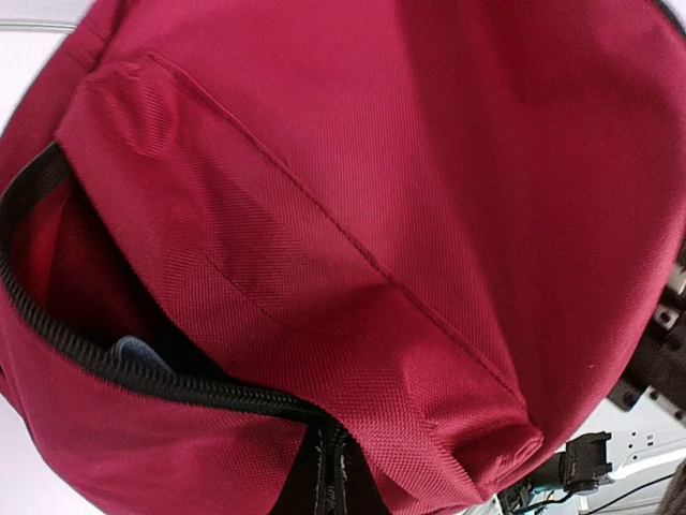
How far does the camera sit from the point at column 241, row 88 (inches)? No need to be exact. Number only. 5
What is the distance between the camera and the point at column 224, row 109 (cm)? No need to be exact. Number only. 13
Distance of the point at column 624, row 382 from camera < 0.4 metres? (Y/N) Y
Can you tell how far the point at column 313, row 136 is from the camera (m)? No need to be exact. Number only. 0.14
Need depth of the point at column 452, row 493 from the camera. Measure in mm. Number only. 94
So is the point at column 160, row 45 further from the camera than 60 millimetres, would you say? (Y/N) Y
